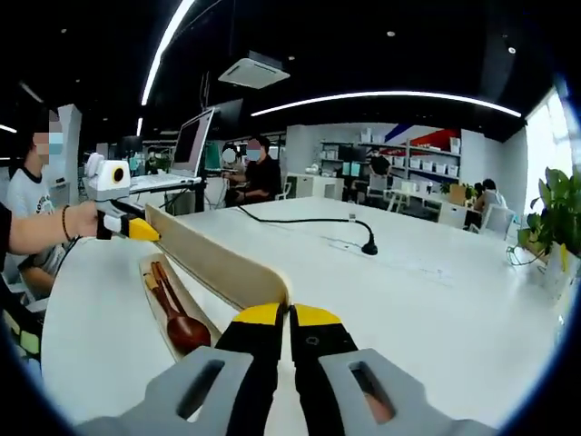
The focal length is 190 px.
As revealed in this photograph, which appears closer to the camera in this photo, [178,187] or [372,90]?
[178,187]

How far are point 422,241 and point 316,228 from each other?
1.108ft

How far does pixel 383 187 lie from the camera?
12.951ft

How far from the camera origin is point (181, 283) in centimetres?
23.7

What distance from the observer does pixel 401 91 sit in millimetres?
2428

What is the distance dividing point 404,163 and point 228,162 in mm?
3939

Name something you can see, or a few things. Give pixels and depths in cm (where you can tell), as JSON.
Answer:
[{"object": "open tray", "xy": [163, 314], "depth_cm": 17.2}, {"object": "black cable", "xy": [309, 220]}, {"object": "white table", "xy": [427, 309], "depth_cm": 20.1}, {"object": "dark red wooden spoon", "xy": [182, 325], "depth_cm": 14.0}]

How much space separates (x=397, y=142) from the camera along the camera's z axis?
402.4 cm

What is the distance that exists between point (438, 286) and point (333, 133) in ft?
17.87

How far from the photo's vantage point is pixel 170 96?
2953 mm

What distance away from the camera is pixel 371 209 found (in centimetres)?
89.4

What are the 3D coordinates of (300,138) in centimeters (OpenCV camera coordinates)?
(33.1, -231.9, 529.2)

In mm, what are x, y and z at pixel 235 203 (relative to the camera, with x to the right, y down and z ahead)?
(-604, -165, 2118)

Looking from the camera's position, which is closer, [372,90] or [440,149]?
[372,90]

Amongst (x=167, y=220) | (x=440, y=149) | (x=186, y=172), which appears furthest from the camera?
(x=440, y=149)

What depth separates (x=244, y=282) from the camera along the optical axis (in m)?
0.14

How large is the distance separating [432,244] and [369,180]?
4.08 meters

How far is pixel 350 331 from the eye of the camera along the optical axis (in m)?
0.18
